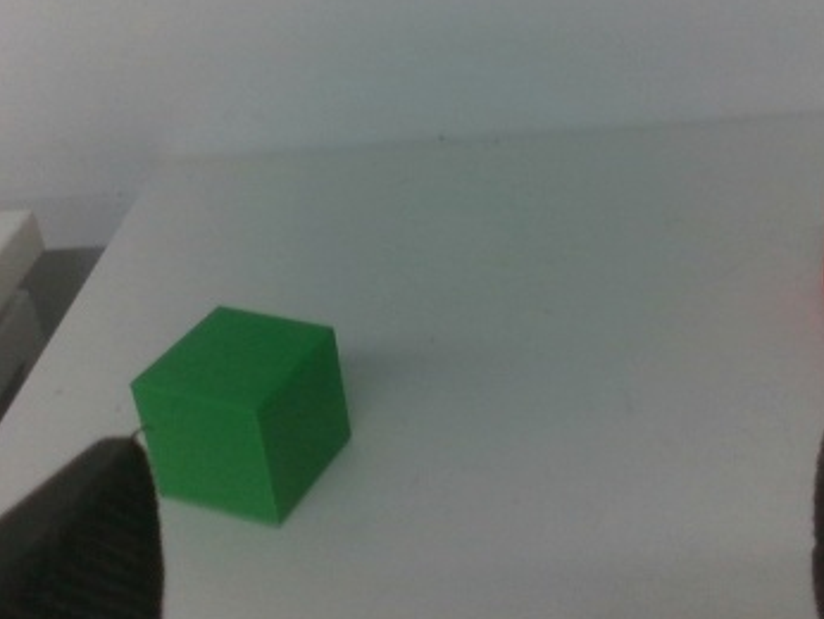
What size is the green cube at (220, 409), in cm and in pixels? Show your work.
Real size ~ 8.3 cm
Edge pixels: (135, 393), (348, 434)
Size in pixels = sqrt((348 - 135)**2 + (434 - 393)**2) = 217 px
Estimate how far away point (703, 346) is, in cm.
45.6
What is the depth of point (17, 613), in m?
0.085
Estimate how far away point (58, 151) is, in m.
0.677
